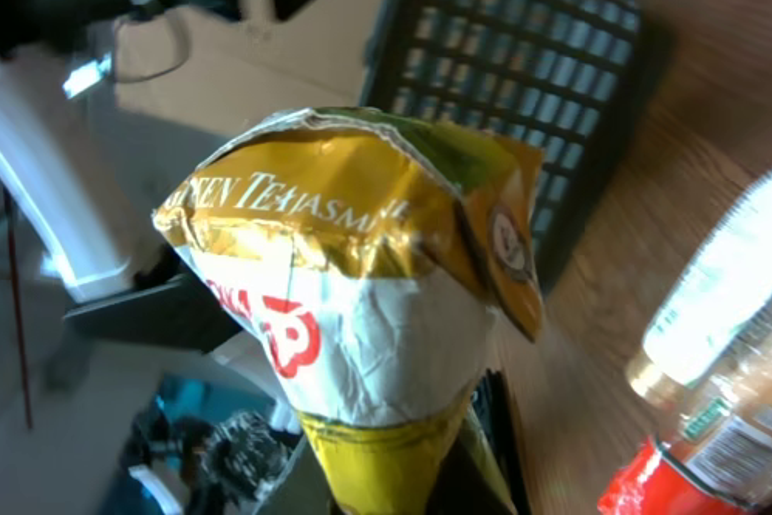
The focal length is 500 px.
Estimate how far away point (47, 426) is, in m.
3.63
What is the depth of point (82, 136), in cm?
35.8
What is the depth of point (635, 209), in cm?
46.1
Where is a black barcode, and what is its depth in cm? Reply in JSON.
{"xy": [738, 453], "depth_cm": 24.6}
